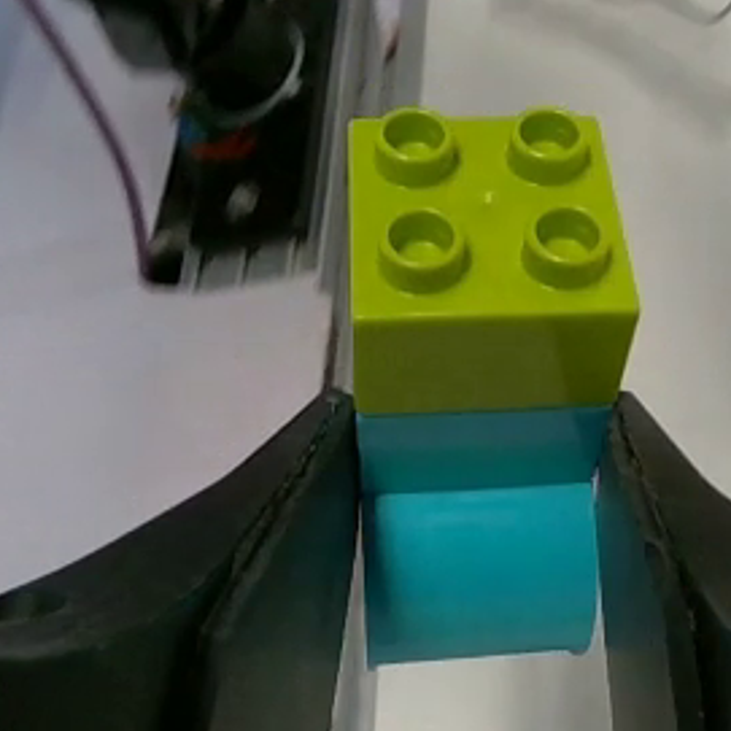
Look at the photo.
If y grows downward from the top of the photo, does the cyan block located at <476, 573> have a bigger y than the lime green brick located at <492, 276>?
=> Yes.
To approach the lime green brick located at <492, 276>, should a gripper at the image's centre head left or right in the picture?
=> Right.
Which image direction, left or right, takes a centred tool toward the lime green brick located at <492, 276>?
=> Right.
